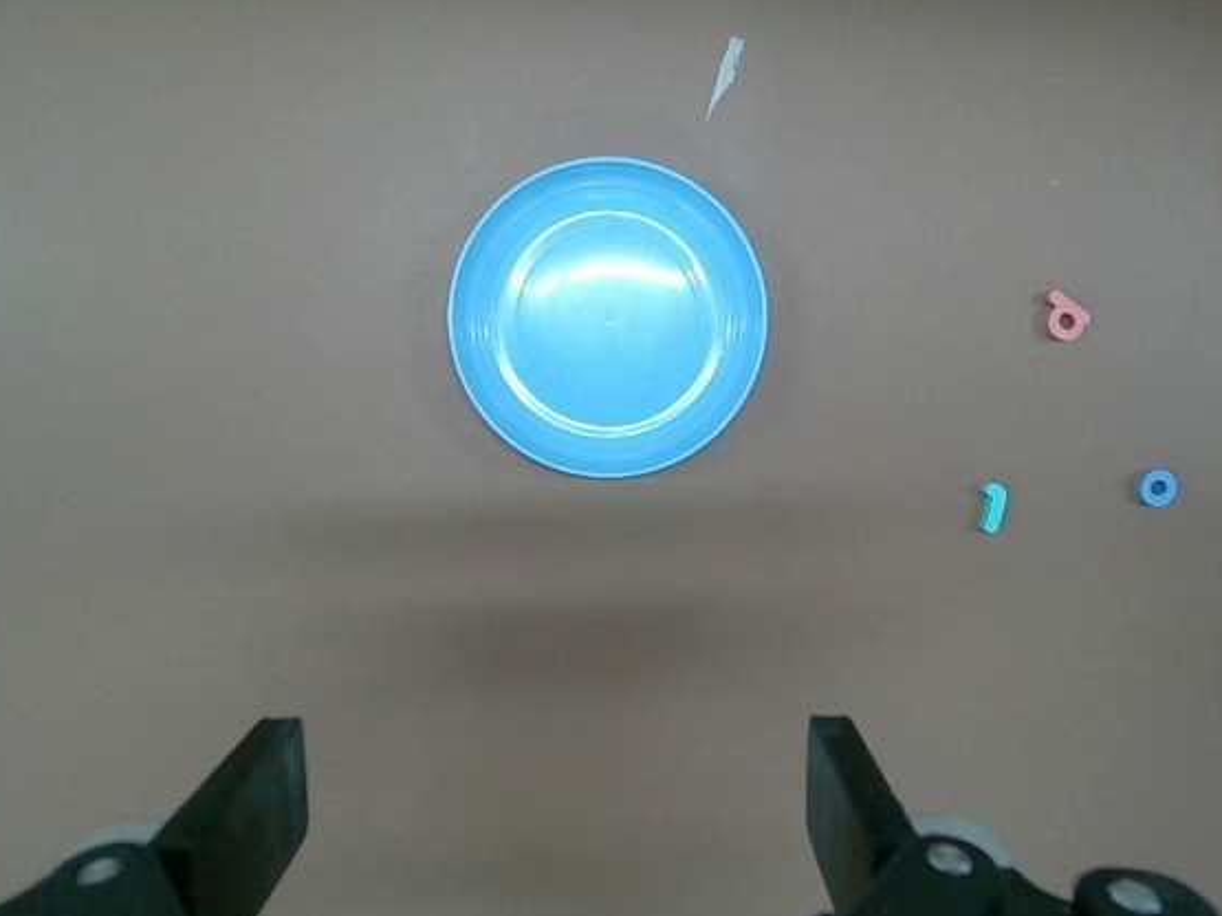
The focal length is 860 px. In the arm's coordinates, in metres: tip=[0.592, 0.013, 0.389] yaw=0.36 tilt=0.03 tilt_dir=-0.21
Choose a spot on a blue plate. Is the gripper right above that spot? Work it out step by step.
Blue plate: at (608, 293)
Spot straight below the gripper: (581, 449)
Offset right in the image ≈ 0.020 m
Offset up in the image ≈ 0.097 m
Image right, in the arm's axes = (cos(yaw), sin(yaw)) = (cos(0.36), sin(0.36)) = (0.936, 0.352)
Image up, in the arm's axes = (-sin(yaw), cos(yaw)) = (-0.352, 0.936)
Move = offset right · image right + offset up · image up = 0.020 · (0.936, 0.352) + 0.097 · (-0.352, 0.936) = (-0.015, 0.098) m
Goal = tip + move = (0.592, 0.013) + (-0.015, 0.098) = (0.577, 0.111) m
Distance to move = √((-0.015)² + 0.098²) = 0.099 m
Lined up (within 0.02 m)? 0.099 ≥ 0.02, so no
